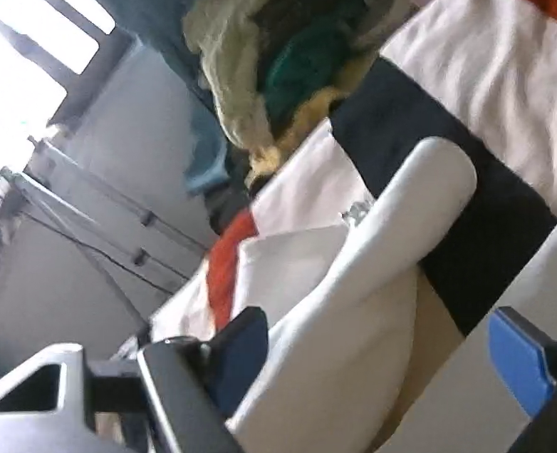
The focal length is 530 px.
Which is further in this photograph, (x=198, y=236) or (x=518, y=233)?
(x=198, y=236)

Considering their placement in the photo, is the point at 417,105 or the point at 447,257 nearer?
the point at 447,257

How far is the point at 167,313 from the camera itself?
1.890 ft

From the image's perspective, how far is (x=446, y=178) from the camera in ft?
0.929

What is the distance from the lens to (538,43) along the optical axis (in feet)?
1.057

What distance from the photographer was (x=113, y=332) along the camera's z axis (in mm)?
1743

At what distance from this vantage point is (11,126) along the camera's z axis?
1642 mm

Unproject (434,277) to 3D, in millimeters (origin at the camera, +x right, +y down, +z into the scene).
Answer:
(93, 31, 308)

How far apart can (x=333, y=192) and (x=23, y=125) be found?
156.1cm

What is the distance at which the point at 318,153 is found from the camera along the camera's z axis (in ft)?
1.561

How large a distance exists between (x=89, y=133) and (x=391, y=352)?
4.854 ft

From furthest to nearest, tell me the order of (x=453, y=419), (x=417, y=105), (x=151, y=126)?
(x=151, y=126), (x=417, y=105), (x=453, y=419)

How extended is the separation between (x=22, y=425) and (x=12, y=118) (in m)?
1.844

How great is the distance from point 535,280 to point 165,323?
16.55 inches

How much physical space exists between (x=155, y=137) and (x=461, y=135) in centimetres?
134.0

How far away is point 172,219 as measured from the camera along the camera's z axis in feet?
5.383

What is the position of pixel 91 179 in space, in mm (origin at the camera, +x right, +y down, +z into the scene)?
(-594, -138, 1592)

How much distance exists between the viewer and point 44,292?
169.6 cm

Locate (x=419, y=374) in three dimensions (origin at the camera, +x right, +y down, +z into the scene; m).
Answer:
(0.077, 0.085, 0.283)

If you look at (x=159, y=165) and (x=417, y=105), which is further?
(x=159, y=165)

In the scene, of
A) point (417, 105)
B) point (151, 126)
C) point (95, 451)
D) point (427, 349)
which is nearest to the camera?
point (95, 451)

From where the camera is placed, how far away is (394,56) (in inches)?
17.46

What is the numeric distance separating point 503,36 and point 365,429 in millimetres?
293
